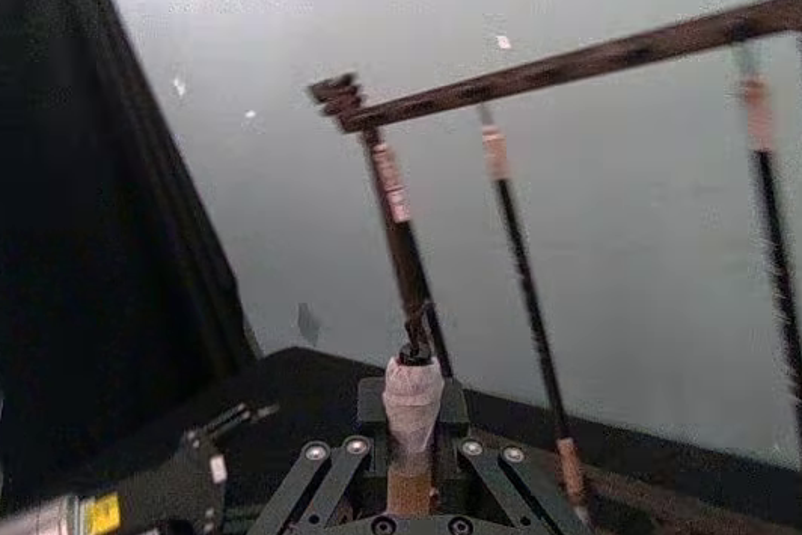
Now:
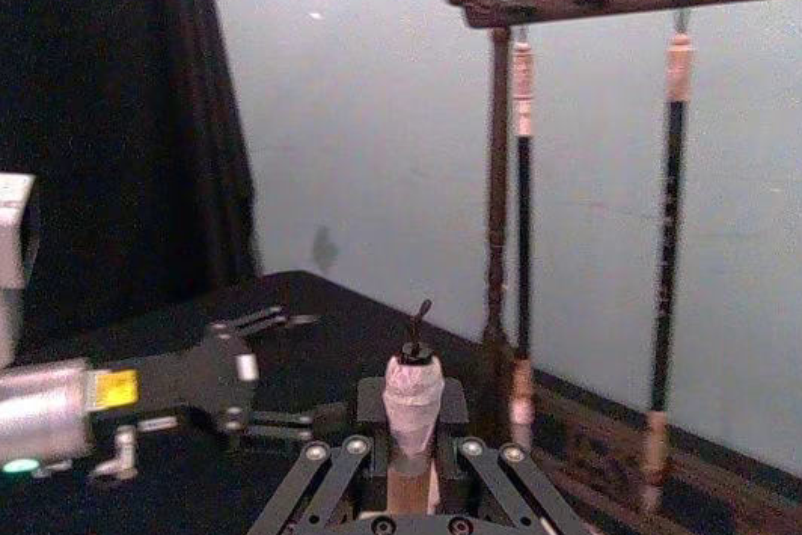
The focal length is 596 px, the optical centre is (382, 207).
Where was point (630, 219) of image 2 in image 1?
[551, 251]
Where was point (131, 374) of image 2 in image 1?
[115, 499]
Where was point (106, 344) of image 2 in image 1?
[116, 461]
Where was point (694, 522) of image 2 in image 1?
[625, 530]
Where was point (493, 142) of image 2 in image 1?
[387, 225]
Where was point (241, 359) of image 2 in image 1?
[212, 462]
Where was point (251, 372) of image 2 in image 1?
[221, 474]
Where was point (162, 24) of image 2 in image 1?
[118, 147]
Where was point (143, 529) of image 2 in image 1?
out of view
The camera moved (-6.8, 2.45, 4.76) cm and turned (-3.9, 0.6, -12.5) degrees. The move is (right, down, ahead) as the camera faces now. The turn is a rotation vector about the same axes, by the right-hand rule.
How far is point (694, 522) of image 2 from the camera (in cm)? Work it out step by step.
Match in image 1: (625, 530)
Lens distortion: small
Without the rotation = (625, 530) rotated by (3.9, -0.6, 12.5) degrees = (541, 520)
Parallax in x = 541 - 694 = -153 px
Pixels from centre = 541 - 382 = 159 px
Depth = (focal length × move right - pixels from centre × move ahead) / parallax = (596 × (-6.8) - 159 × 4.76) / (-153) = (-4052.8 - 756.84) / (-153) = -4809.64 / (-153) = 31.4 cm
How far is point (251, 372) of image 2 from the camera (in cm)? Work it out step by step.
Match in image 1: (221, 474)
Lens distortion: small
Without the rotation = (221, 474) rotated by (3.9, -0.6, 12.5) degrees = (170, 387)
Parallax in x = 170 - 251 = -81 px
Pixels from centre = 170 - 382 = -212 px
Depth = (focal length × move right - pixels from centre × move ahead) / parallax = (596 × (-6.8) - (-212) × 4.76) / (-81) = (-4052.8 - (-1009.12)) / (-81) = -3043.68 / (-81) = 37.6 cm
